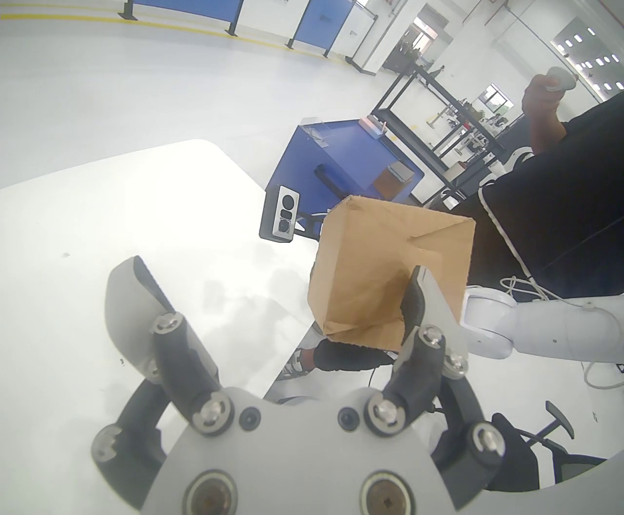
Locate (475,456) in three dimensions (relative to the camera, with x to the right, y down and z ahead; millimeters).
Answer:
(47, 54, 59)

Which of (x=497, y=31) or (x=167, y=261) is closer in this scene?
(x=167, y=261)

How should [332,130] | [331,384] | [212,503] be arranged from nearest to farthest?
[212,503], [332,130], [331,384]

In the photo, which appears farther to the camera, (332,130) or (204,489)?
(332,130)

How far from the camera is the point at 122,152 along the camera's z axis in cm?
133.5

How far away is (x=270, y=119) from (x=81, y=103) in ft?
5.041

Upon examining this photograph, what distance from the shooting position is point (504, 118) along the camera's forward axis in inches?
192.16

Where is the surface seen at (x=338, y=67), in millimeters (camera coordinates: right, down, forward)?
(747, -4005, 4760)

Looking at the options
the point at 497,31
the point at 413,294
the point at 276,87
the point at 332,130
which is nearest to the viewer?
the point at 413,294

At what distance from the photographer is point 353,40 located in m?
4.720

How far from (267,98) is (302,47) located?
274.7cm

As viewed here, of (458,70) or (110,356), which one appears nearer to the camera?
(110,356)

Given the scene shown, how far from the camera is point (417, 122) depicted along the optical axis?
500.6 cm

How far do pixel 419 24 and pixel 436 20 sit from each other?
0.352m

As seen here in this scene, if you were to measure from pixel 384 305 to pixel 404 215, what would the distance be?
0.173ft

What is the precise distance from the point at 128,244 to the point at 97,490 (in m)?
0.375

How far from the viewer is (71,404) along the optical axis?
0.288 m

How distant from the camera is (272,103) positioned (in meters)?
2.559

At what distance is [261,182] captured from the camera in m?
1.784

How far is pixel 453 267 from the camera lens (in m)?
0.141

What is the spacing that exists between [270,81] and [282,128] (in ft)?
3.366

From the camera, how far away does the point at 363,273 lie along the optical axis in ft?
0.429

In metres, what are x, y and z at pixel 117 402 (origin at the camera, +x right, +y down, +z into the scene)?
(-0.266, 0.207, 0.315)
